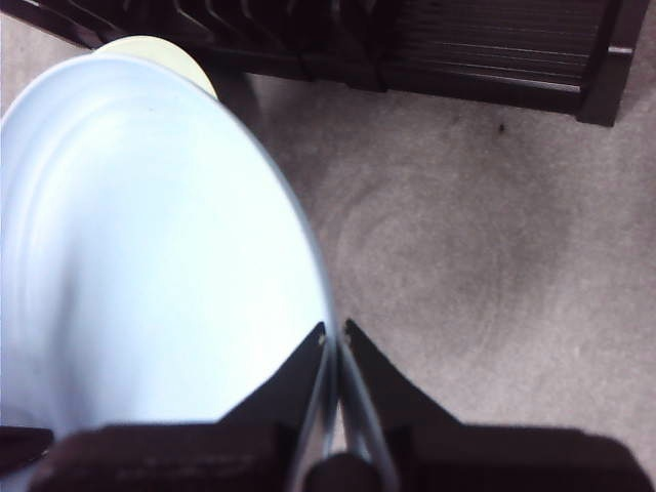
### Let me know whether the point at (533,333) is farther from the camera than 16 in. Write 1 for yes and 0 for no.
0

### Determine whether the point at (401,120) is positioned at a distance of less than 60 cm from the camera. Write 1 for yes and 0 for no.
1

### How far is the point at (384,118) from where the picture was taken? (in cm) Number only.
27.0

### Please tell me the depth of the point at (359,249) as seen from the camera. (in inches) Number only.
10.8

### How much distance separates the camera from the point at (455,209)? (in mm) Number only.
248

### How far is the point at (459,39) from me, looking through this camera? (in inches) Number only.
9.6

